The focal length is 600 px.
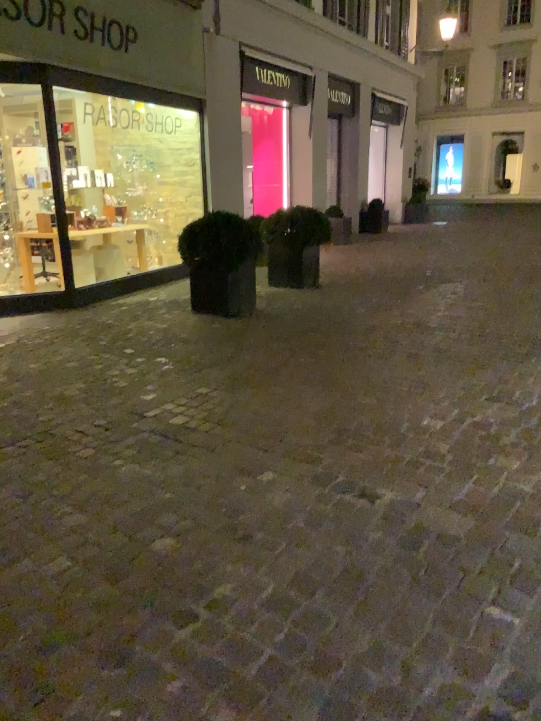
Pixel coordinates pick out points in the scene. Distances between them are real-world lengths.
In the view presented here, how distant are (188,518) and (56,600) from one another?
24.6 inches

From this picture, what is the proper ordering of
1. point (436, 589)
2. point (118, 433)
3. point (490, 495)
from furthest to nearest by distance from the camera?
point (118, 433), point (490, 495), point (436, 589)

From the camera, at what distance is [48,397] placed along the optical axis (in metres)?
3.95

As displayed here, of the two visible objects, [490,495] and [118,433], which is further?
[118,433]

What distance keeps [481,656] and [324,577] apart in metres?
0.56

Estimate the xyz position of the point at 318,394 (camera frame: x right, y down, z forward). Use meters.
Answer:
(0.32, 0.27, 3.85)

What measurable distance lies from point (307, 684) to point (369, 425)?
184 centimetres

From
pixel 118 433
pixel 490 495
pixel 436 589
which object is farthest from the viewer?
pixel 118 433

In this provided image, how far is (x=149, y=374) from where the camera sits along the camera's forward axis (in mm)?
4352

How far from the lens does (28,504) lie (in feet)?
8.68

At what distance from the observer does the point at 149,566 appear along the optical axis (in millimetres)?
2168

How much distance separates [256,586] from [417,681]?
0.61 m

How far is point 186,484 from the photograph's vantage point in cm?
277

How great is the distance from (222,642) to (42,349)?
375cm

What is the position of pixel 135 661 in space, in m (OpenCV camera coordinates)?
(-0.39, 0.90, 1.74)

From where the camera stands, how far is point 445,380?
4.04 m

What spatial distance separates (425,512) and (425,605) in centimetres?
57

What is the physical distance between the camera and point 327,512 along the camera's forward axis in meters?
2.50

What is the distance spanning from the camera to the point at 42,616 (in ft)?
6.35

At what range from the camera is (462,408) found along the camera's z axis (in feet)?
11.7

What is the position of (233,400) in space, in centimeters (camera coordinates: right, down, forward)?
(-23, 30, 382)

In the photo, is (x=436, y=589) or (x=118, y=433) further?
(x=118, y=433)
